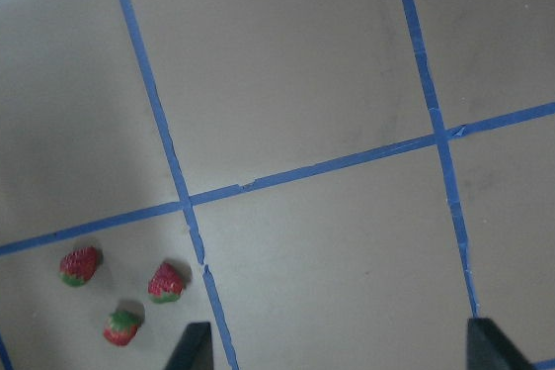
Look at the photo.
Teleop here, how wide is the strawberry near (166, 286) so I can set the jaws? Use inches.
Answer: 1.2 inches or so.
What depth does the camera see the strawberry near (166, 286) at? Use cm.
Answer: The depth is 42.1 centimetres.
